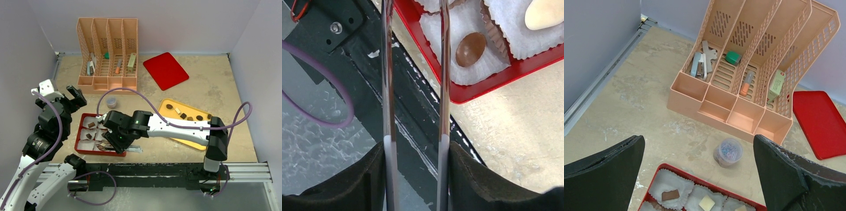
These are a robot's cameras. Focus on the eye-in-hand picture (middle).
Prompt: Need the left-right offset of the brown chocolate at (x=471, y=48) wrt the fingertips.
Response: Right by 5.1 centimetres

Prompt: how far till the fingertips are even with the brown chocolate at (x=471, y=48)
Response: 11.6 centimetres

